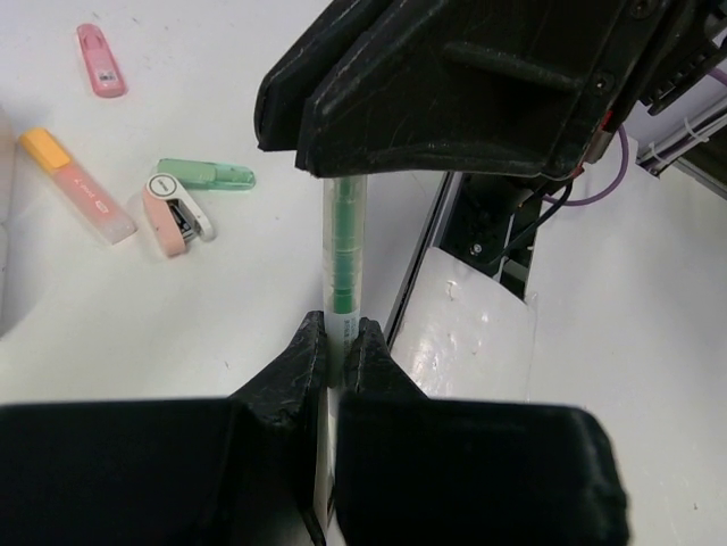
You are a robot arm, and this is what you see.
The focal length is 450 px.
<question>How far is point x=302, y=523 away from point x=80, y=208? Answer in cm.</question>
<answer>37.0 centimetres</answer>
<question>How far is point x=441, y=176 away from point x=492, y=243? Answer in cm.</question>
<answer>10.2 centimetres</answer>
<question>How far is point x=300, y=397 away from point x=100, y=204? Answer in cm.</question>
<answer>34.8 centimetres</answer>
<question>Point x=492, y=243 vs point x=289, y=505: is the first one farther from the camera? True or false?</question>
<answer>true</answer>
<question>distance camera point x=300, y=397
Answer in cm.</question>
<answer>8.1 centimetres</answer>
<question>How far is point x=441, y=176 beyond point x=80, y=208 as seen from the camera? Answer in cm.</question>
<answer>17.2 centimetres</answer>
<question>Which one is more distant from the lens: point x=100, y=204 or point x=302, y=523?</question>
<answer>point x=100, y=204</answer>
